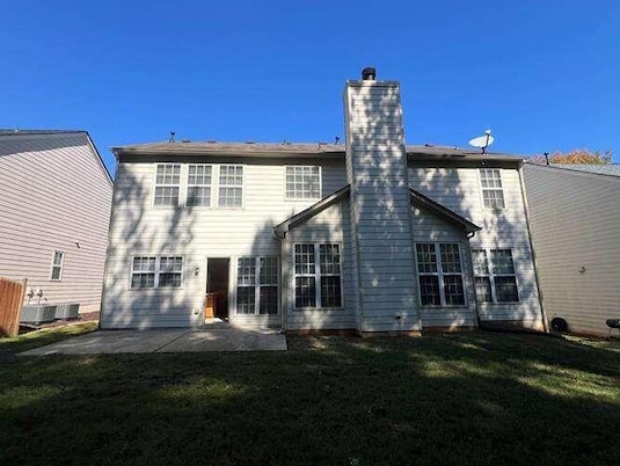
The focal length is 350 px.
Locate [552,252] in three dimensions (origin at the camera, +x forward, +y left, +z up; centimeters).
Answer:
(1649, -1119, -87)

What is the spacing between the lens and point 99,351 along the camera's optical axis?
7.93 m

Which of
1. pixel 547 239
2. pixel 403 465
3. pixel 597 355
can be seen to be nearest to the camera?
pixel 403 465

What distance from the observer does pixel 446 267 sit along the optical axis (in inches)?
459

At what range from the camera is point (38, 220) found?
14978 millimetres

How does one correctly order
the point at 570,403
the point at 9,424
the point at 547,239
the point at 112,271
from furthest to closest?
the point at 547,239 > the point at 112,271 > the point at 570,403 > the point at 9,424

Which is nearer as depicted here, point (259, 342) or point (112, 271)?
point (259, 342)

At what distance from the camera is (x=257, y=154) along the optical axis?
13.0 meters

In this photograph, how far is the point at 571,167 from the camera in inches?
647

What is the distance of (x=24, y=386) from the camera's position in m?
5.29

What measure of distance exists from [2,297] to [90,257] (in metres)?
8.90

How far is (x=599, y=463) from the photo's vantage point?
335 centimetres

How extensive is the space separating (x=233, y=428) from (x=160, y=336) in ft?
23.5

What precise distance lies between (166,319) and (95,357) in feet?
14.7

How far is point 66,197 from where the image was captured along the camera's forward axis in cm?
1690

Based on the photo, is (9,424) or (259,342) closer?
(9,424)

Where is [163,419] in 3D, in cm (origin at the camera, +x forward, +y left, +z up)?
(415, 178, -225)

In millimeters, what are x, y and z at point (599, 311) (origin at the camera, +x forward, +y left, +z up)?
(14194, -11458, -3090)

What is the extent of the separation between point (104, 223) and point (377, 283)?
1765cm

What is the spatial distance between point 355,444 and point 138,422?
253cm

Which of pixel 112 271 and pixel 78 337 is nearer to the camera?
pixel 78 337

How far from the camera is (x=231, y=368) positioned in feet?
21.3

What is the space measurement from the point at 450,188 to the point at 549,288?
300 inches
